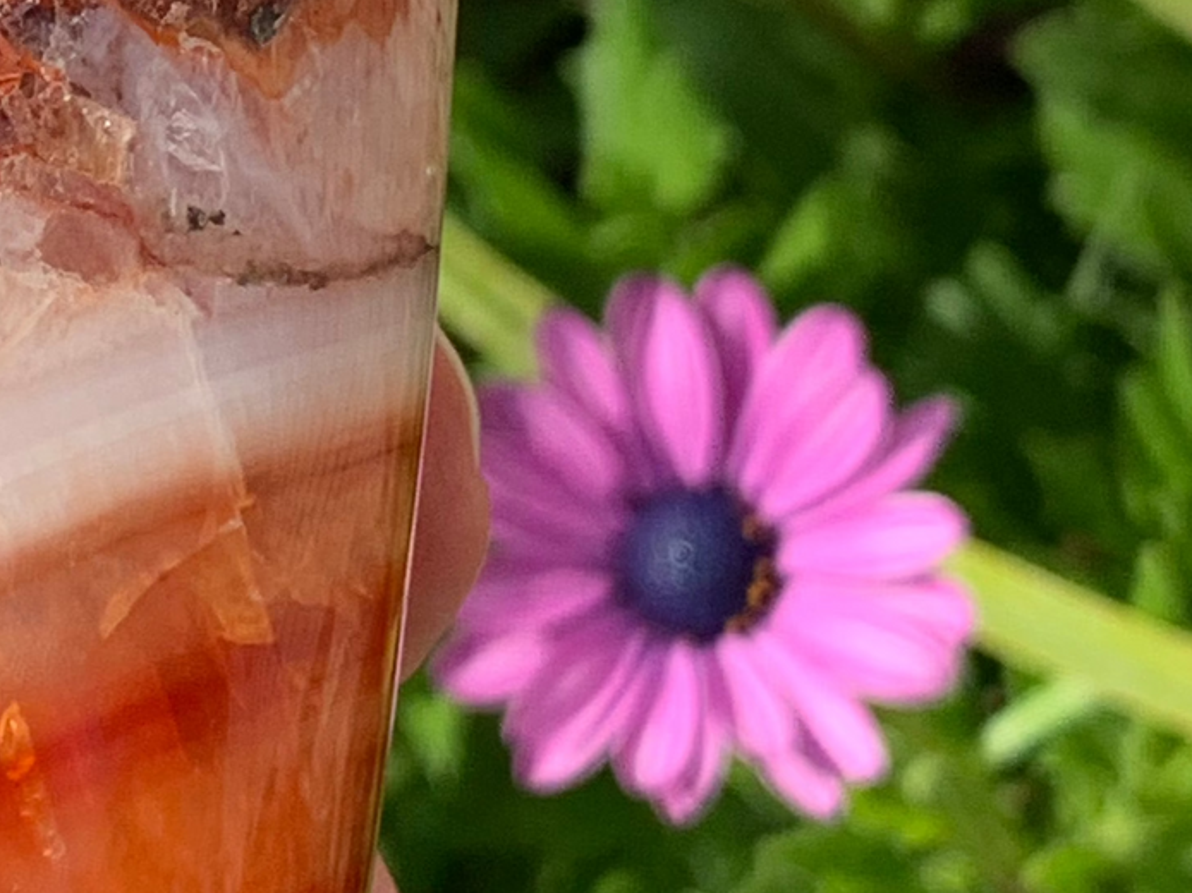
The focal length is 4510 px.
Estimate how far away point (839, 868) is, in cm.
45.4
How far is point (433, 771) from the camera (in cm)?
47.7
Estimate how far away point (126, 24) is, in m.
0.339
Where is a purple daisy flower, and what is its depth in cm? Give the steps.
Position in the image: (705, 550)
Edge pixels: (686, 814), (732, 272)
Apparent size = sqrt((732 - 686)^2 + (814 - 272)^2) = 544 px
True size ≈ 5.2 cm
Distance from the camera = focal length * true size / apparent size = 4510 * 5.2 / 544 = 43.1 cm
